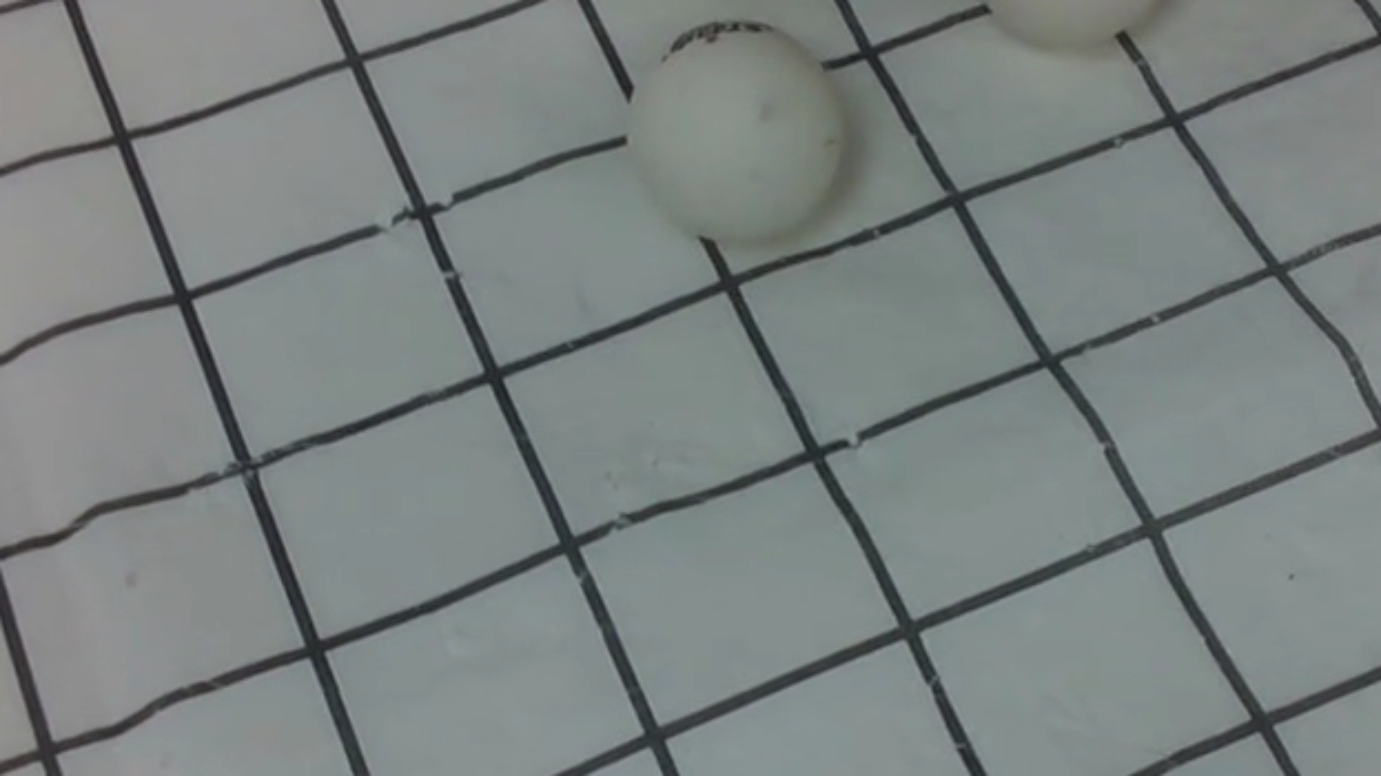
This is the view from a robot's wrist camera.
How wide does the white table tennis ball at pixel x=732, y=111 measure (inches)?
1.5 in
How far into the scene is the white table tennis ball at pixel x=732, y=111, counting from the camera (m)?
0.355 m
